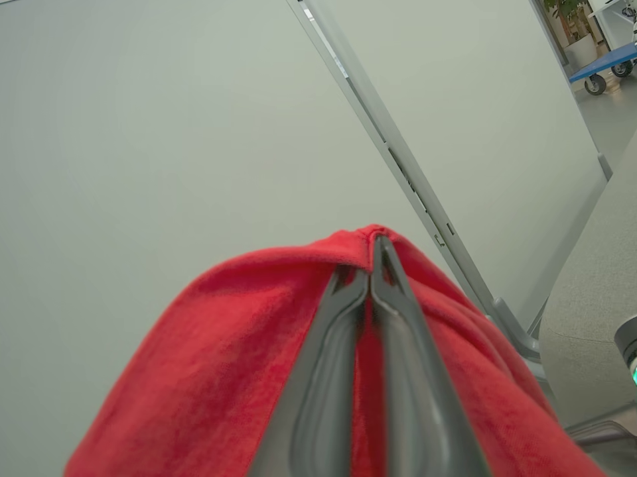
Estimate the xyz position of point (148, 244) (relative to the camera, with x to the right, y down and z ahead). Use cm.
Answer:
(-22.9, 0.7, 46.8)

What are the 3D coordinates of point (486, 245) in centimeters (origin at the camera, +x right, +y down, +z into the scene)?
(44.1, 1.9, 81.2)

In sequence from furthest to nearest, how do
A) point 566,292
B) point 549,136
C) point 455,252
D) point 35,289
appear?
point 549,136 → point 455,252 → point 566,292 → point 35,289

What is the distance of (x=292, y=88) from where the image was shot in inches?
23.69

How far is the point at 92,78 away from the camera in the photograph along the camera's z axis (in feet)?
1.502

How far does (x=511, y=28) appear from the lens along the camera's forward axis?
995mm

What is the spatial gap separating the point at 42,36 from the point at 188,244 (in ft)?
1.080

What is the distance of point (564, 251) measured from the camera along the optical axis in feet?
3.158

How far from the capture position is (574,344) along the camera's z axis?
46.7 cm

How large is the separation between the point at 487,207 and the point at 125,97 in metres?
0.814

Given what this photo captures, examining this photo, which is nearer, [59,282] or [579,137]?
[59,282]

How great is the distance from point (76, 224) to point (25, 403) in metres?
0.212

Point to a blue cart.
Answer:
(604, 63)

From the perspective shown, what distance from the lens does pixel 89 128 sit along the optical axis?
452 millimetres

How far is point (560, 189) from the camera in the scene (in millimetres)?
1000

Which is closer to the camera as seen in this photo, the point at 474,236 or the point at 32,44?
the point at 32,44

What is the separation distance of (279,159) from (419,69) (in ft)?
1.550

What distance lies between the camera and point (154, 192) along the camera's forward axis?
1.568ft
